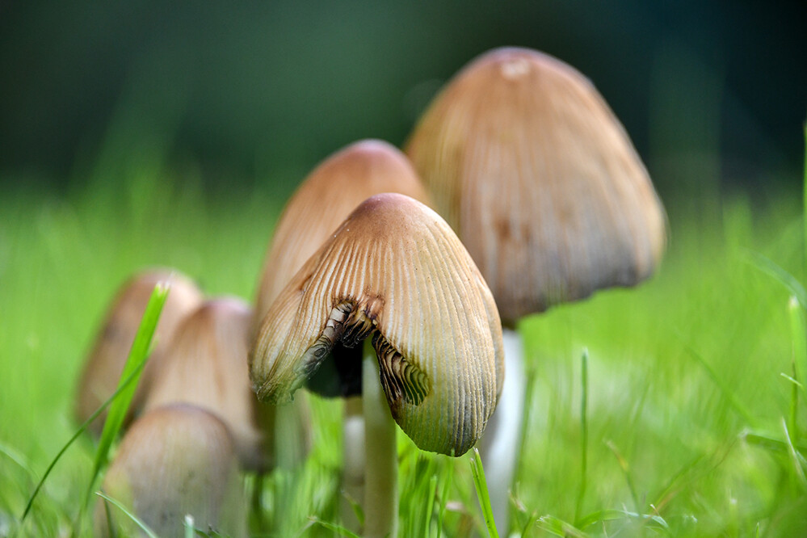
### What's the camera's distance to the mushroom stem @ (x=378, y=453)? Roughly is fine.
Roughly 0.14 meters.

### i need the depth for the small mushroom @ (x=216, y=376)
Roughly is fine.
Roughly 0.16 meters.

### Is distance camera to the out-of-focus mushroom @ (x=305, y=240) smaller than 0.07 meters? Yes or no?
No.

